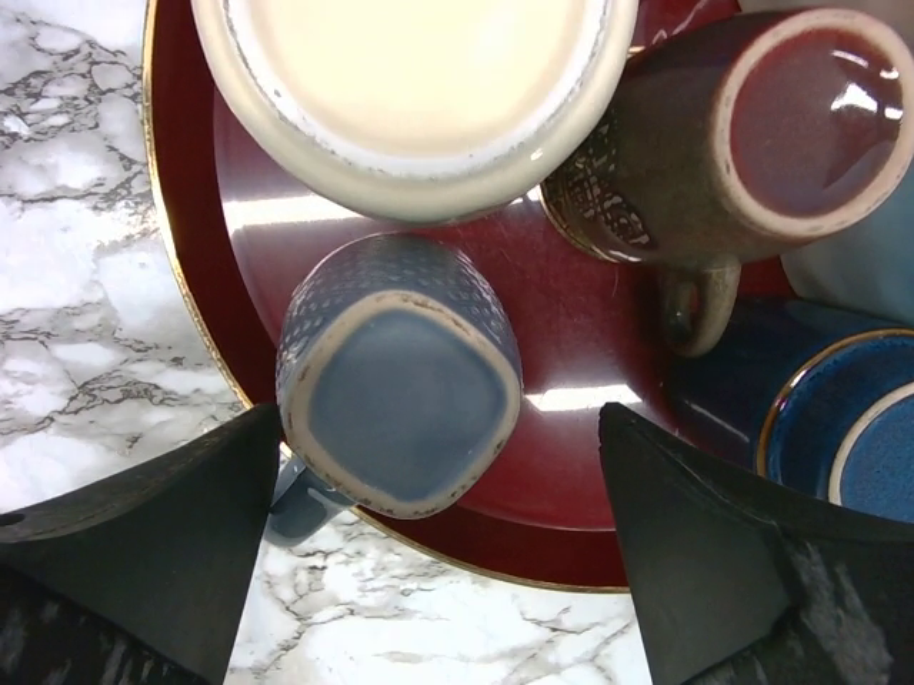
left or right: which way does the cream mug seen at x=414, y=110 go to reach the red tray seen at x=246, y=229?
Left.
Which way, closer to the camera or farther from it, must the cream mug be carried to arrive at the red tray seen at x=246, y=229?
Farther.
